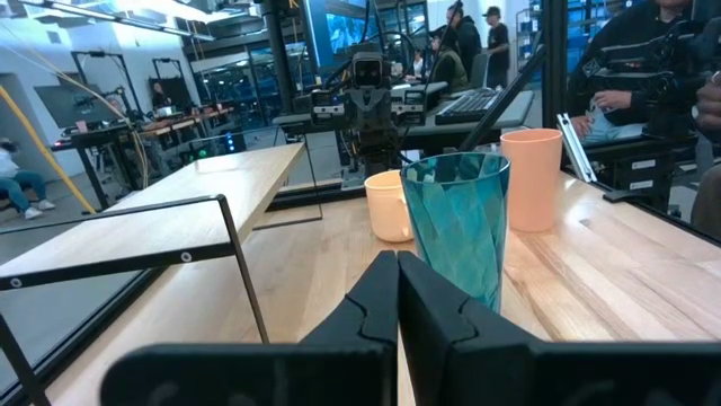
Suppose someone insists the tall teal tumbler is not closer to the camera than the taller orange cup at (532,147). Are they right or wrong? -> Wrong.
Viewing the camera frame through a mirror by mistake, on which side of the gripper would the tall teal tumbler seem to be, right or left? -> Left.
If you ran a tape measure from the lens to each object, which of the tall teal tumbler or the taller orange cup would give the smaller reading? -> The tall teal tumbler.
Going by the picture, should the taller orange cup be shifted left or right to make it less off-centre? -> Left.
